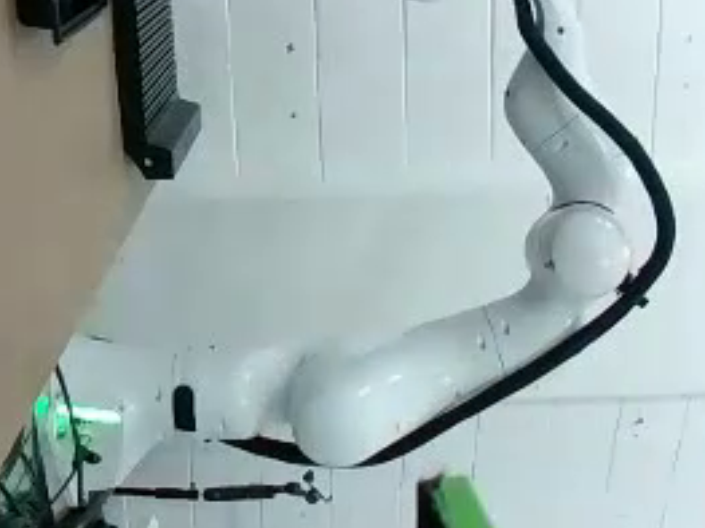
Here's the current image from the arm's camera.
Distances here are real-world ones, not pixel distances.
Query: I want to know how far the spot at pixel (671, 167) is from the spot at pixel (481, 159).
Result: The distance is about 0.45 meters.
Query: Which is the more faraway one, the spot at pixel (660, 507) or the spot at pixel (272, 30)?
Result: That's the spot at pixel (660, 507).
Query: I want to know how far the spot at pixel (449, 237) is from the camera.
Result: Its depth is about 2.19 meters.
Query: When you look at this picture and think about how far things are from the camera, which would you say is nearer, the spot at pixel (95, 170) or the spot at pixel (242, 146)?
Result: The spot at pixel (95, 170), by the look of it.
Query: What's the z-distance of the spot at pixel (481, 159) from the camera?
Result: Approximately 2.13 meters.
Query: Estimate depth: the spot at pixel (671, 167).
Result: 2.15 meters, roughly.
